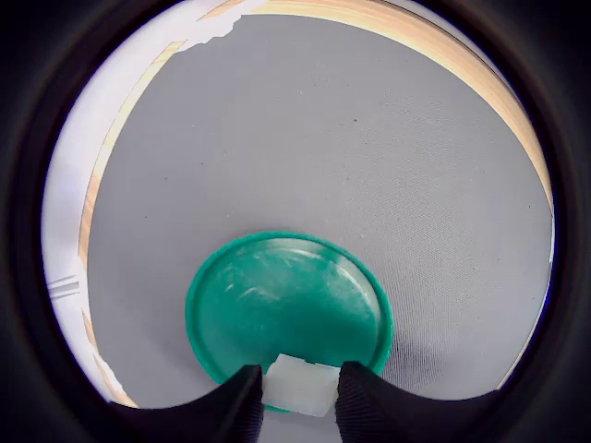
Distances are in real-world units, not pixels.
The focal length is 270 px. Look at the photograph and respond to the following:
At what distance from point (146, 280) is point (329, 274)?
9.1 centimetres

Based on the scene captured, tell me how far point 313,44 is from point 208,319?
14.0 centimetres

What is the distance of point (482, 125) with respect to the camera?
82 mm

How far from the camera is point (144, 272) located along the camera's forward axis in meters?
0.109

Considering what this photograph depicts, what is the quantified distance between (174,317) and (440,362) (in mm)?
131

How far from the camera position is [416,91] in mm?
88

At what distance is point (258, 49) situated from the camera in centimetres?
10.0

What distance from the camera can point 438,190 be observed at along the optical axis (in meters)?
0.088

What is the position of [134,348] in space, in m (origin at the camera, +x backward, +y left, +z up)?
(-0.114, 0.111, -0.081)

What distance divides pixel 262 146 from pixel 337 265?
0.176 ft

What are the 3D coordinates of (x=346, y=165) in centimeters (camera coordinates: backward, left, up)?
(-9.4, -1.8, 2.3)

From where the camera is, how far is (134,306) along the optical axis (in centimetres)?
11.1

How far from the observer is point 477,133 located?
0.083 metres

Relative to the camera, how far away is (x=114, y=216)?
11.4cm

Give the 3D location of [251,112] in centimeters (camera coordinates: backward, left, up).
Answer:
(-10.0, 2.0, 5.0)

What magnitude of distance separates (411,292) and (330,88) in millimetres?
90

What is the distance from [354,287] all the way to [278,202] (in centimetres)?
4.1

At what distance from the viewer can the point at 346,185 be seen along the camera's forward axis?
9.4cm
